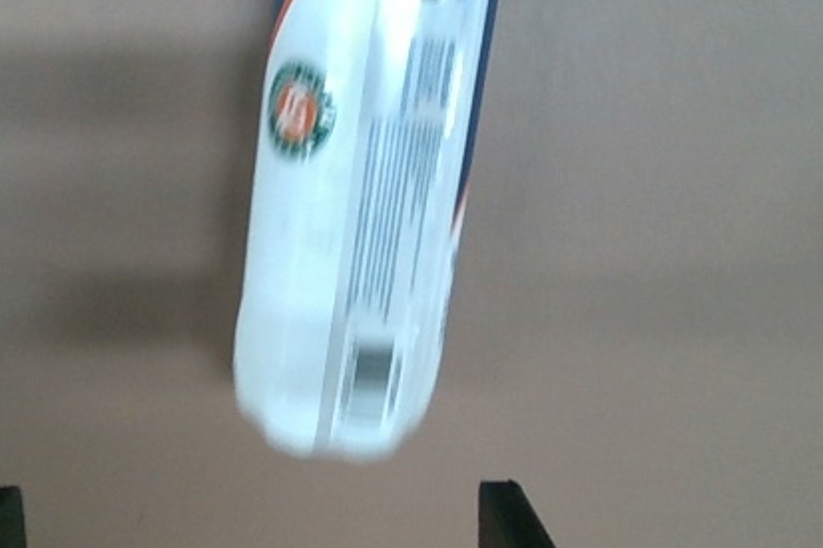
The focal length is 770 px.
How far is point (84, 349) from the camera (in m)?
0.32
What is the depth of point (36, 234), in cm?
31.2
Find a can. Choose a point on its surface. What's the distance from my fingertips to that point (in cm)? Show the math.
Where the fingertips would meet: pixel (252, 497), depth ≈ 16.4 cm
Can: pixel (379, 116), depth ≈ 22.8 cm
Forward = object depth − fingertip depth = 22.8 − 16.4 = 6.4 cm
Right of the fingertips ≈ 3.3 cm
Down from the fingertips ≈ -8.9 cm
Straight-line distance = √(forward² + right² + down²) = √(6.4² + 3.3² + (-8.9)²) = 11.4 cm
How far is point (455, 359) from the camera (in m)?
0.33
